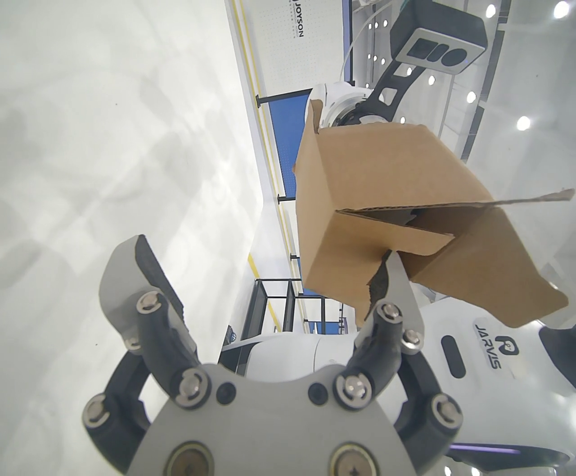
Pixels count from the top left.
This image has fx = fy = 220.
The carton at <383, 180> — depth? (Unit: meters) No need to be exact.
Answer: around 0.11 meters
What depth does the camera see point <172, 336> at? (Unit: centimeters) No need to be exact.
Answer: around 7 centimeters
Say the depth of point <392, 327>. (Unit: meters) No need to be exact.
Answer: around 0.08 meters
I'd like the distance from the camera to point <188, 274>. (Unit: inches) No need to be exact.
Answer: around 12 inches
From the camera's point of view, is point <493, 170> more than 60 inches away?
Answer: yes
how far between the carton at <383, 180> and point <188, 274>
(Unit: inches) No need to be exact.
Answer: around 11 inches
